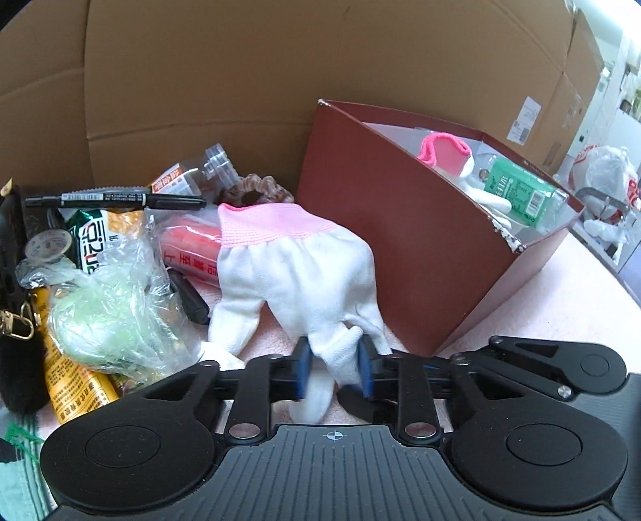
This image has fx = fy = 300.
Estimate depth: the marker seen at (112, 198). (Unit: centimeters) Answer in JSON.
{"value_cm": 15.2}
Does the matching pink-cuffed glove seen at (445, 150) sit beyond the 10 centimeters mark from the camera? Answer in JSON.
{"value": true}
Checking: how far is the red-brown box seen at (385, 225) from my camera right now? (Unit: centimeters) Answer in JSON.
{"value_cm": 18.4}
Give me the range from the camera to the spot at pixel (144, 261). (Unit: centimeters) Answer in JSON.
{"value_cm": 12.4}
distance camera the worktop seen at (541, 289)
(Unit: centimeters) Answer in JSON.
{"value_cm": 29.7}
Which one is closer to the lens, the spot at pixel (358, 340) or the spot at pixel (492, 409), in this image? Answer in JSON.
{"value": "spot at pixel (492, 409)"}
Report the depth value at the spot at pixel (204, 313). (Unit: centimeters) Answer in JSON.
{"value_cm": 16.2}
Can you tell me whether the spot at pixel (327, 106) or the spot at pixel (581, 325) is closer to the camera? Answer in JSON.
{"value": "spot at pixel (327, 106)"}
